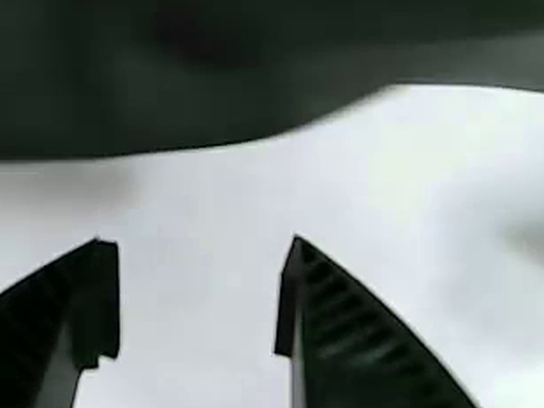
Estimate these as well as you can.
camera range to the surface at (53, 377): 10.2cm.
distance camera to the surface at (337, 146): 15.0cm.
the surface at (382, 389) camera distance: 9.9cm.
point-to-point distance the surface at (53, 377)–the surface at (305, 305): 3.6cm.
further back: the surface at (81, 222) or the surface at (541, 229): The surface at (541, 229).
